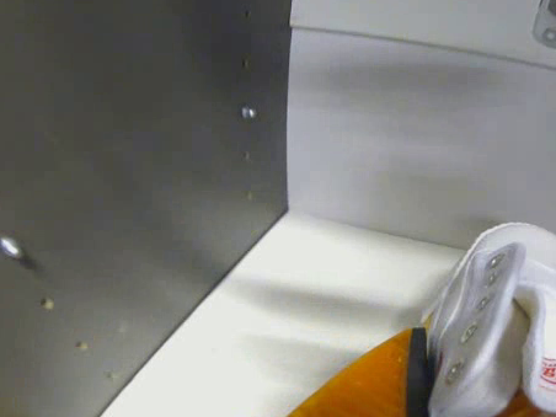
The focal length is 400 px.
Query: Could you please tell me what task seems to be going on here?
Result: The gripper seems to be placing a white shoe into a cabinet or taking it out.
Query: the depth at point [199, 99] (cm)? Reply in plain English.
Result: That's 20.0 cm.
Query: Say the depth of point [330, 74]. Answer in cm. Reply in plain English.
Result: The camera is 24.8 cm from point [330, 74].
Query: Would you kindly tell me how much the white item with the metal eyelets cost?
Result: Sorry, I can't tell its price from the photo.
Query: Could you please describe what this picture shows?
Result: It shows the inside of a cabinet-like space with a dark grey side panel and white surfaces, with an orange gripper finger beside what looks like a white shoe with metal eyelets at the lower right.
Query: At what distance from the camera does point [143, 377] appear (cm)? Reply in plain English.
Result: Its depth is about 18.4 cm.
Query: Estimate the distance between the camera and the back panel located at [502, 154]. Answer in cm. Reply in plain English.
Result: Roughly 21.8 cm from the viewpoint.
